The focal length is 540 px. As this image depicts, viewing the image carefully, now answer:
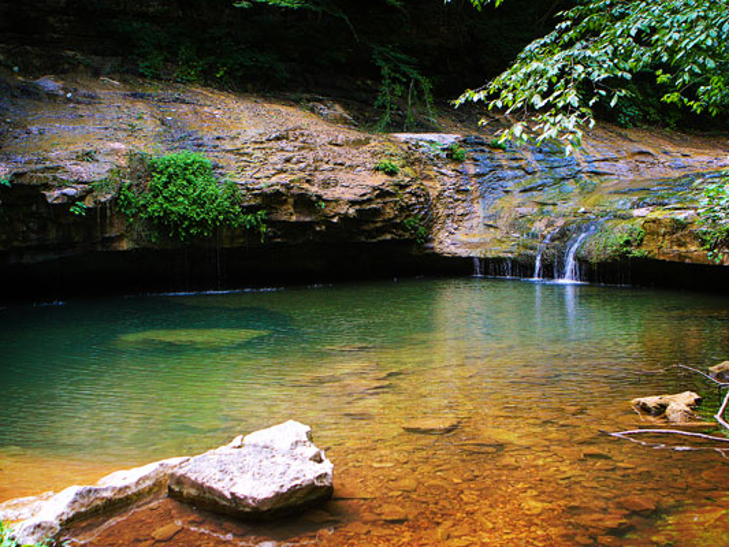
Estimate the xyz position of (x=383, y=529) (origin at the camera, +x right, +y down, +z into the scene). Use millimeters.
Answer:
(82, 1110, 2319)

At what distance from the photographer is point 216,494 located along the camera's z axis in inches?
93.2

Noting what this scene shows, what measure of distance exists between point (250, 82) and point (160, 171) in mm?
6390

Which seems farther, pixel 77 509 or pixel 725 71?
pixel 725 71

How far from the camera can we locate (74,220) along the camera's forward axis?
946cm

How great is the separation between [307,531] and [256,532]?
0.21 metres

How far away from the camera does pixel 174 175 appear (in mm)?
10405

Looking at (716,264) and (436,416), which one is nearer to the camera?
(436,416)

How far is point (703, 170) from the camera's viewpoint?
1375 centimetres

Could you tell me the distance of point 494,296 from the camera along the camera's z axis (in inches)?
395

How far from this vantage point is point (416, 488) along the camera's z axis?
268cm

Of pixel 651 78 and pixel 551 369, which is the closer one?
pixel 551 369

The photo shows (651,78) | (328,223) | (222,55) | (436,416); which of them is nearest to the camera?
(436,416)

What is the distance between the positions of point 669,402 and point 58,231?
31.5 ft

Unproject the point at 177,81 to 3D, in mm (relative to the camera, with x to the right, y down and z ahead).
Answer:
(-5079, -5207, 14392)

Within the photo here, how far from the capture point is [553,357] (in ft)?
18.0

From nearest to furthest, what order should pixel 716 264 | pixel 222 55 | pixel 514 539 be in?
pixel 514 539 → pixel 716 264 → pixel 222 55

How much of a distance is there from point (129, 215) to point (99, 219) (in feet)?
1.70

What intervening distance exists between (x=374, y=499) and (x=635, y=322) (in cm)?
589

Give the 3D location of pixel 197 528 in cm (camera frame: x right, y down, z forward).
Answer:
(-72, 110, 228)

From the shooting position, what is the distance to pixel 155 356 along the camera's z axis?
5807 millimetres

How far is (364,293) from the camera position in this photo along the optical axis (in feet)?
35.8

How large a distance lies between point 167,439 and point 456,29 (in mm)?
19421
